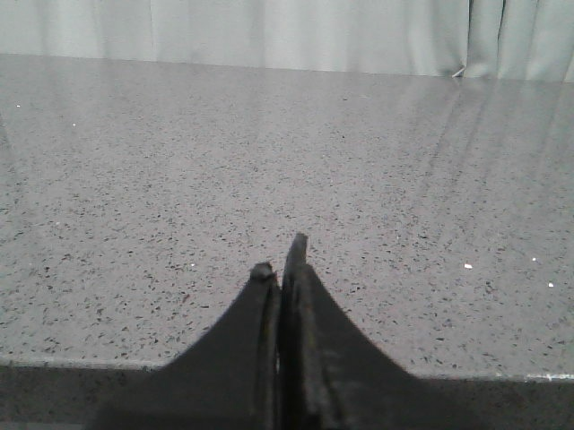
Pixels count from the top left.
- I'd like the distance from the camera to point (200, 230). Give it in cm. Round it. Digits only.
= 28
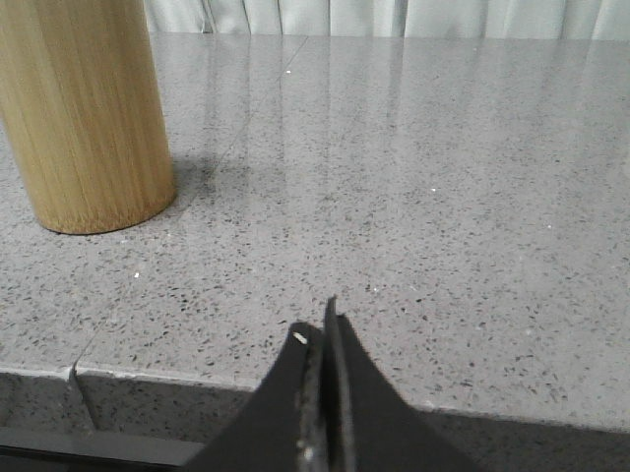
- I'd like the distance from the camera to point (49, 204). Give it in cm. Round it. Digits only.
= 26
